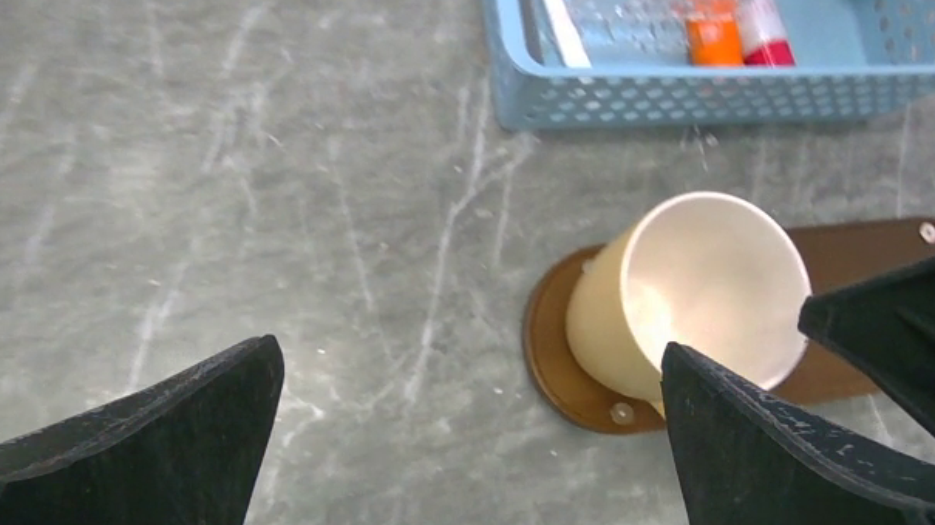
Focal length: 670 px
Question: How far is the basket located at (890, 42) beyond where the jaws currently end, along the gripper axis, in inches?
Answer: 12.7 in

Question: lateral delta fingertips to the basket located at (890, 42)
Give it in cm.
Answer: right 26.6 cm

